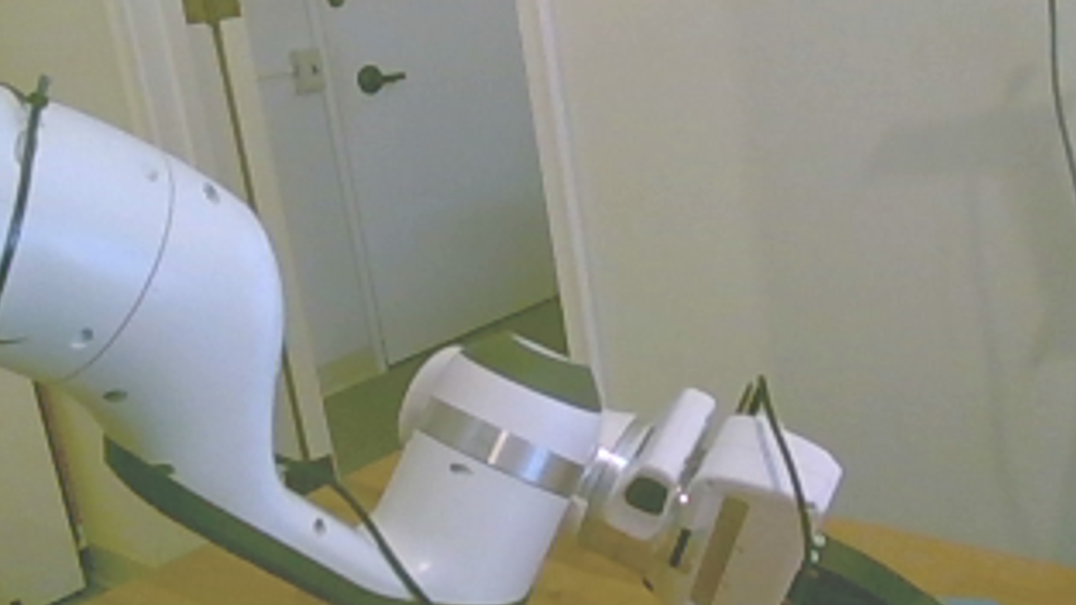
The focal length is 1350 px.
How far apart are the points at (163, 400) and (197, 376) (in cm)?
1.7
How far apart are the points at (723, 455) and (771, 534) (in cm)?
6.0
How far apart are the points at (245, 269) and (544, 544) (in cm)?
23.9
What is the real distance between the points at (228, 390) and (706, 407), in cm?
28.5
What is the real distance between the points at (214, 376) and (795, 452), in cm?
31.8
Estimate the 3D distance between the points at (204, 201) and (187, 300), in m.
0.044
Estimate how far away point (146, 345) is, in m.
0.552
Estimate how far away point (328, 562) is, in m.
0.656
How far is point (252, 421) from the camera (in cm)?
60.2
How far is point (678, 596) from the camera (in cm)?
85.7
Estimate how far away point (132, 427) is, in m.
0.581
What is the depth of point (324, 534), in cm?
65.3
